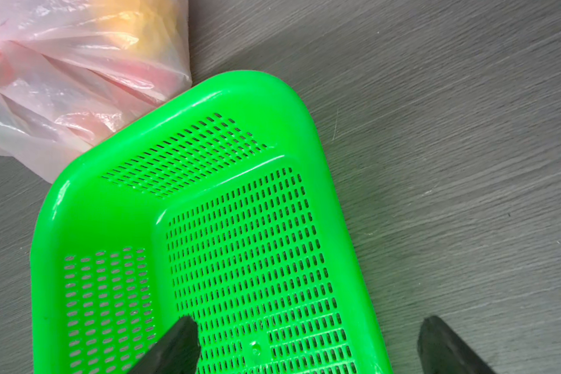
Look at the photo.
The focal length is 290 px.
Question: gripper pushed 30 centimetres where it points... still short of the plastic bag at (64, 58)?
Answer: no

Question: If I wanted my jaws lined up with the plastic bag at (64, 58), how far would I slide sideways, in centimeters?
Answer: left by 22.5 centimetres

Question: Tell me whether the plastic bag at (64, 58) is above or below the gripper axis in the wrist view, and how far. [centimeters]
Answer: up by 5.0 centimetres

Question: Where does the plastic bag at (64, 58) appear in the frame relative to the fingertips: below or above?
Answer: above

